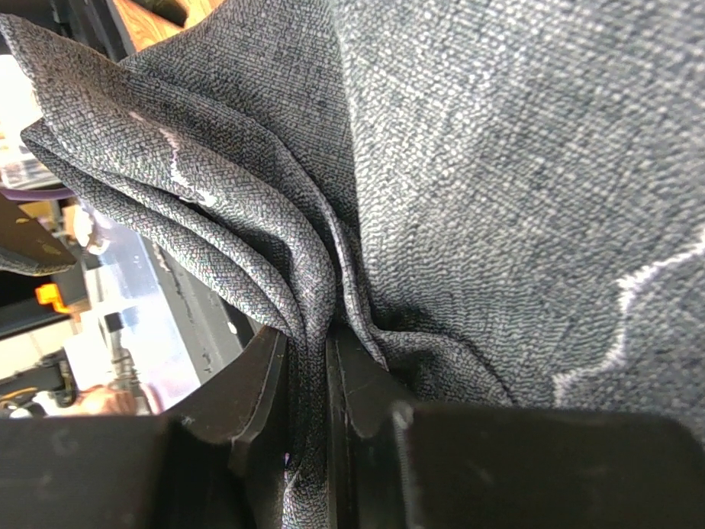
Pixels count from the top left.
the spot at (165, 340) distance from lens (cm) = 42.3
proximity winner the spot at (89, 288) vs the spot at (478, 62) = spot at (478, 62)
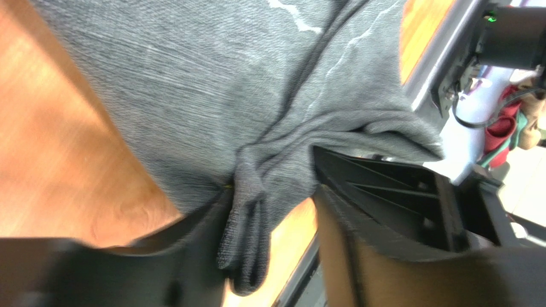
the spot at (226, 18) distance from lens (cm) = 11.3
proximity winner the spot at (116, 211) vs the spot at (147, 50) = spot at (147, 50)
